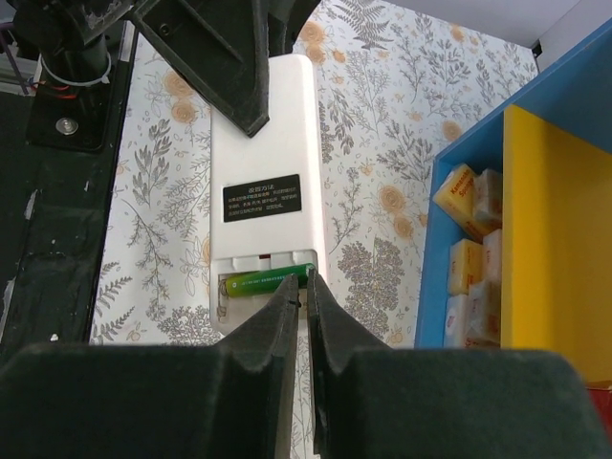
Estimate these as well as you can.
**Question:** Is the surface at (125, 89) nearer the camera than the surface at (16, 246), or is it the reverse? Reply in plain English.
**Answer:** The surface at (16, 246).

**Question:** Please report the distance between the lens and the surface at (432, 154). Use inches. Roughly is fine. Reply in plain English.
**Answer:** The surface at (432, 154) sits about 22 inches away.

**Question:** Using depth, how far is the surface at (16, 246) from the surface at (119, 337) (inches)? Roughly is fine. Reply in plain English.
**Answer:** It comes to 5 inches.

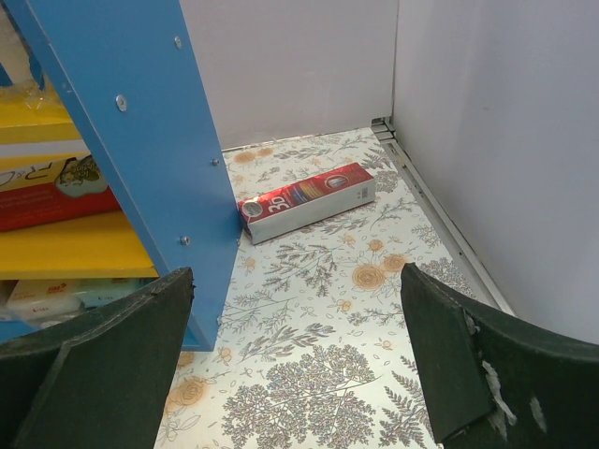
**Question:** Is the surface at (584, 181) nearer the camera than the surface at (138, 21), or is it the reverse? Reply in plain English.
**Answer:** The surface at (138, 21).

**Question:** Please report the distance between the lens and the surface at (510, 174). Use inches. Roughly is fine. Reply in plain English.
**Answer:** The surface at (510, 174) sits about 16 inches away.

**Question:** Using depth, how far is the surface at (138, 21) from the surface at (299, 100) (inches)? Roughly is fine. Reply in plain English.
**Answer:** It comes to 18 inches.

